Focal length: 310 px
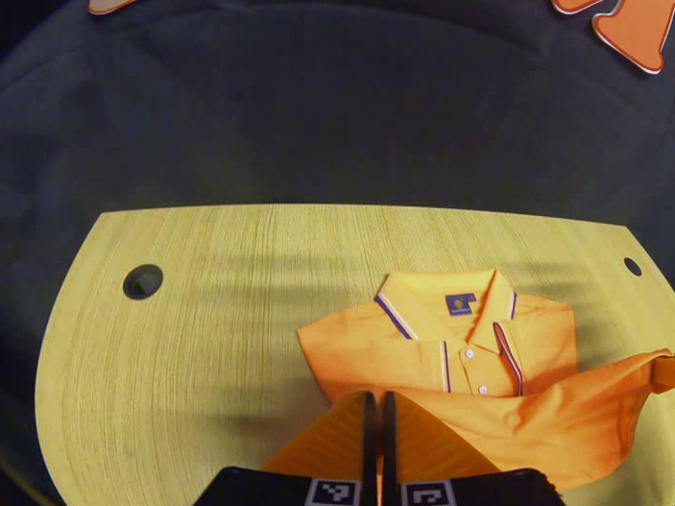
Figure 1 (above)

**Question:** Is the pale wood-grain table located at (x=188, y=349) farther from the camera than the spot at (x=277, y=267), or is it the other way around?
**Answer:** spot at (x=277, y=267)

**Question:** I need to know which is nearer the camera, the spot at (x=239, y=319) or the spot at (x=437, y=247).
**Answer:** spot at (x=239, y=319)

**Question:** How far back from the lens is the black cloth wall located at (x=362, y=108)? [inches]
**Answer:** 12.5

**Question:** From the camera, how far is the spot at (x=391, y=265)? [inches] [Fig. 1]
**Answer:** 15.1

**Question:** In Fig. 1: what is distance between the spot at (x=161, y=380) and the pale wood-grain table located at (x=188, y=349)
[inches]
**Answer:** 1.9

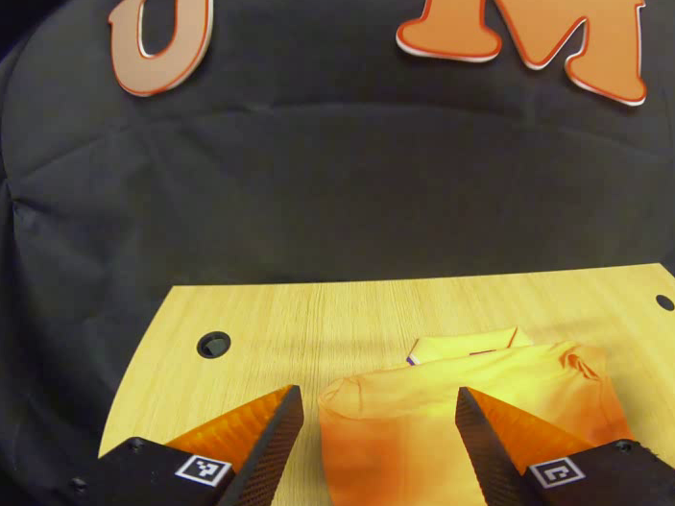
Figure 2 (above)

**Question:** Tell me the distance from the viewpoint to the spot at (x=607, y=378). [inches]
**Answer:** 10.3

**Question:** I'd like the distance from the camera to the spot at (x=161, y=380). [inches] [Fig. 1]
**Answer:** 9.8

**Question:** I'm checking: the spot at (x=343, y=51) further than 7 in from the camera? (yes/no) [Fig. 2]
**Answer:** yes

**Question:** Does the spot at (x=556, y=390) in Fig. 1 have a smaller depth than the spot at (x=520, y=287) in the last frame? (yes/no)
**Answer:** yes

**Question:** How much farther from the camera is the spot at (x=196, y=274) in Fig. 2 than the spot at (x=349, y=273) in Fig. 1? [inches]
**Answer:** 6.4

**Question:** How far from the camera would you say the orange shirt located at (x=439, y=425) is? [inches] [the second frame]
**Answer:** 10.8

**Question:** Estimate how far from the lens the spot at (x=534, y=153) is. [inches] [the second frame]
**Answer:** 13.2

